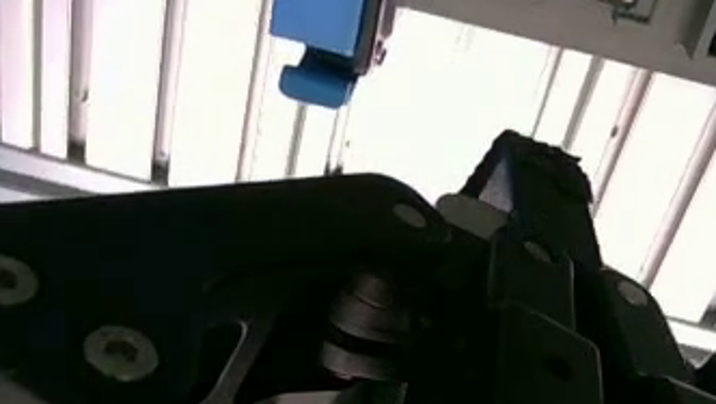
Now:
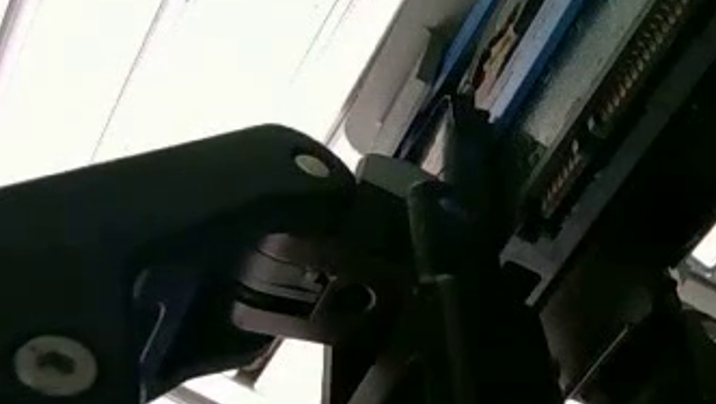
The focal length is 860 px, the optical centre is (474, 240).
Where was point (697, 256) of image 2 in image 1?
out of view
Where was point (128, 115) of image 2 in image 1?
[176, 26]
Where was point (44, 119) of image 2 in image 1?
[120, 48]
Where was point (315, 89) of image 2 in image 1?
out of view
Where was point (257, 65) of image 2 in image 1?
out of view
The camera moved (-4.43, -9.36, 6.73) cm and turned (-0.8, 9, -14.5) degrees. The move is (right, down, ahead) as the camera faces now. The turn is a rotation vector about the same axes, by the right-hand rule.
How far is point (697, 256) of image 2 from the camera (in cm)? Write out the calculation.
Match in image 1: out of view, so can't triangulate
Estimated depth ≈ 26.8 cm
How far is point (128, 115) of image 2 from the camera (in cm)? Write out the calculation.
Match in image 1: (176, 26)
Lens distortion: small
With the camera's turn undone = (176, 26) rotated by (0.8, -9, 14.5) degrees = (86, -92)
Disparity in y = -92 − 115 = -207 px
Pixels from centre = -92 − 240 = -332 px
Depth = (focal length × move down − pixels from centre × move ahead) / disparity = (860 × (-9.36) − (-332) × 6.73) / (-207) = (-8049.6 − (-2234.36)) / (-207) = -5815.24 / (-207) = 28.1 cm
